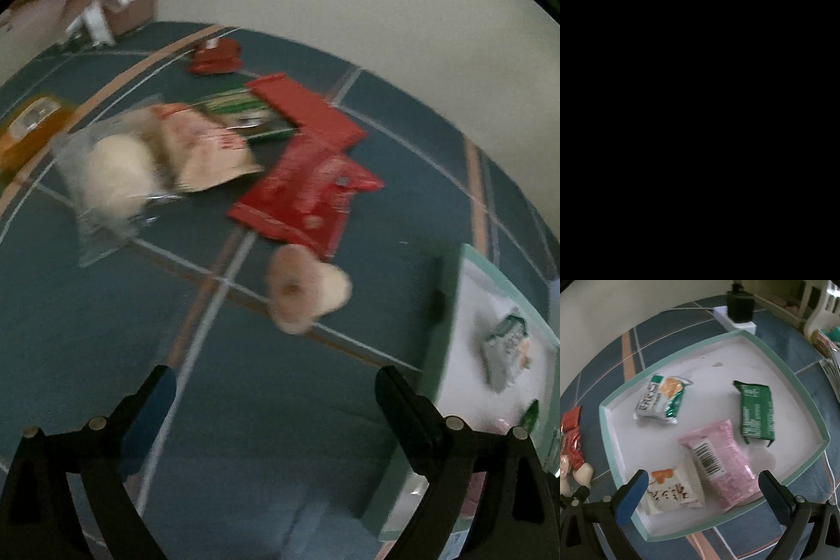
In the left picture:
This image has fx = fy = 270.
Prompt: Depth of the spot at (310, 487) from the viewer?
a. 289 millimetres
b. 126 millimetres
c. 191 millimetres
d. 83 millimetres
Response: b. 126 millimetres

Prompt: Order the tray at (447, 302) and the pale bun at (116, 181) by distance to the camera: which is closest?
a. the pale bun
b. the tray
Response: a. the pale bun

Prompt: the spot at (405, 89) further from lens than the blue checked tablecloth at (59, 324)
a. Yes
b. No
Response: a. Yes

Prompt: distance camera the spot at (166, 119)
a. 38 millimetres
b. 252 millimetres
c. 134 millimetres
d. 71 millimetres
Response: c. 134 millimetres

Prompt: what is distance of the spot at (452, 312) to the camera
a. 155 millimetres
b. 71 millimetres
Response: a. 155 millimetres

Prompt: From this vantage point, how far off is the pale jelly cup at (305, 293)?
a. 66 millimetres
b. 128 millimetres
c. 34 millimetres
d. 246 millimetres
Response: b. 128 millimetres

